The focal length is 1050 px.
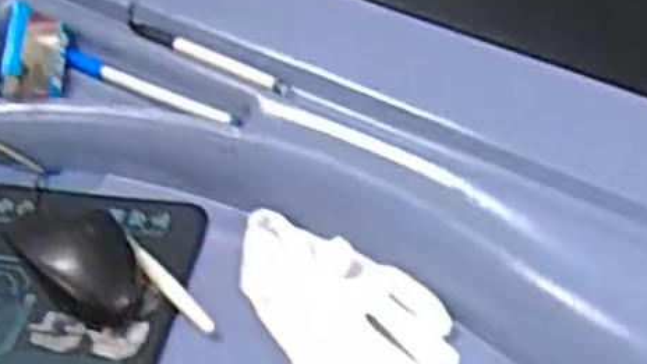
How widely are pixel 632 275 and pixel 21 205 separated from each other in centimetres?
37.6

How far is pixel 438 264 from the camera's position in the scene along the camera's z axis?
61.3cm

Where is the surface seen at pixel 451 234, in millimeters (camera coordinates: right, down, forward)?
(73, 31, 605)

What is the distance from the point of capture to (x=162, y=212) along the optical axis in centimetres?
65.7

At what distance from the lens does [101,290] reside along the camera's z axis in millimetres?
597

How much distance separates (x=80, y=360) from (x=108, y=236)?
7.9cm

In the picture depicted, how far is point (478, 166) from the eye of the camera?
598 millimetres

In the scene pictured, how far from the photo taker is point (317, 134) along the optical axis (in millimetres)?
644

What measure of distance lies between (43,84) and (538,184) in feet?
1.101

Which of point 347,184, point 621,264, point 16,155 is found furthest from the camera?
point 16,155

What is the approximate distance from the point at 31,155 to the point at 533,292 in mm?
345

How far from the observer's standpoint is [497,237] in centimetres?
59.4

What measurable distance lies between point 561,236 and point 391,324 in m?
0.105

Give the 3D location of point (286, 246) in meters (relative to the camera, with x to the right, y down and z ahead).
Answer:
(-0.022, 0.039, 0.634)

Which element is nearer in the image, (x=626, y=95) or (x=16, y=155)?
(x=626, y=95)

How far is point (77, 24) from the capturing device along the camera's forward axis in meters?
0.727

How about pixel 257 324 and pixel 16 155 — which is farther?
pixel 16 155

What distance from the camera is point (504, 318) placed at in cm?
59.7

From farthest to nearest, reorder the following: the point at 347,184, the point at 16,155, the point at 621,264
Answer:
1. the point at 16,155
2. the point at 347,184
3. the point at 621,264

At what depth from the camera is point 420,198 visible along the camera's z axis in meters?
0.616

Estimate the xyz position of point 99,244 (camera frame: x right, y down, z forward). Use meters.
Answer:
(-0.131, 0.037, 0.608)

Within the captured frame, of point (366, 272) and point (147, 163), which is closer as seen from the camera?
point (366, 272)

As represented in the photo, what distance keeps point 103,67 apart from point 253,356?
0.785 feet
